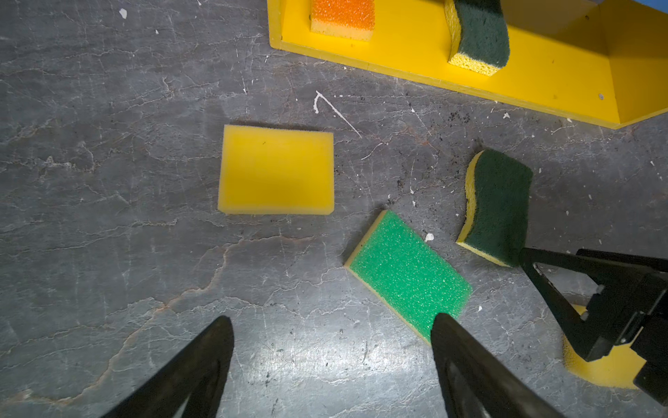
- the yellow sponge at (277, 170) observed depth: 206 millimeters
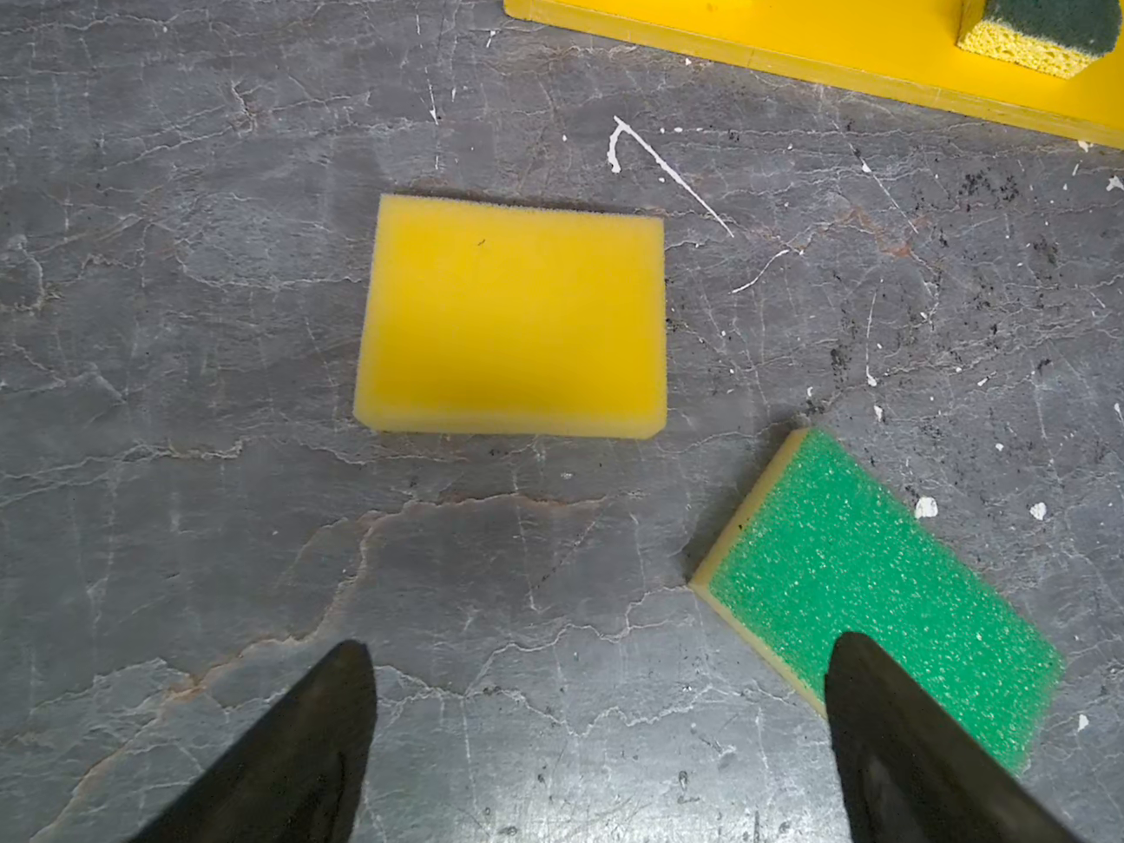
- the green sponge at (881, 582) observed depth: 201 millimeters
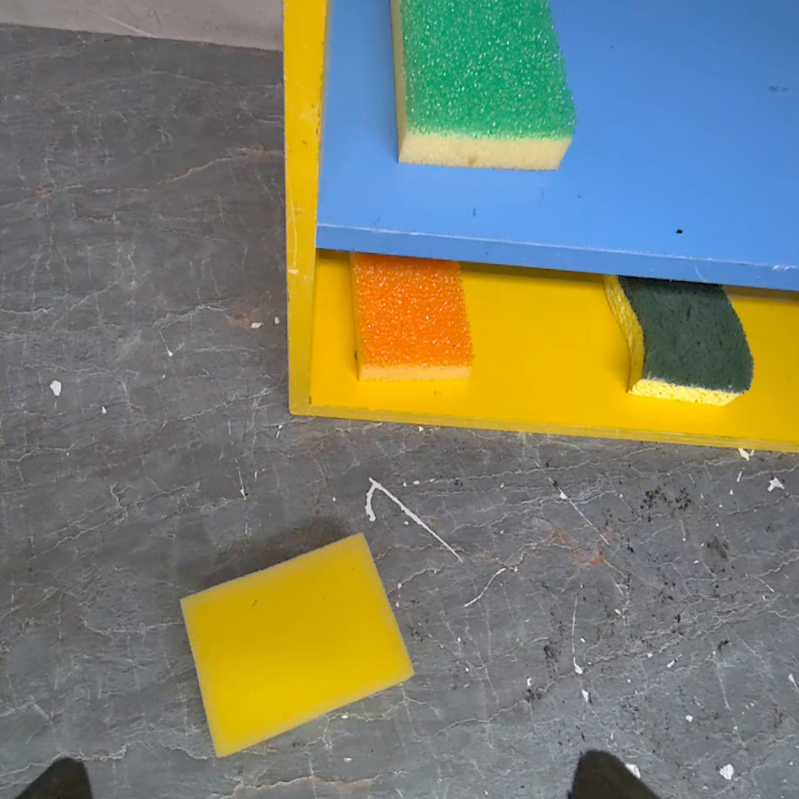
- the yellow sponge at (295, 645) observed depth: 273 millimeters
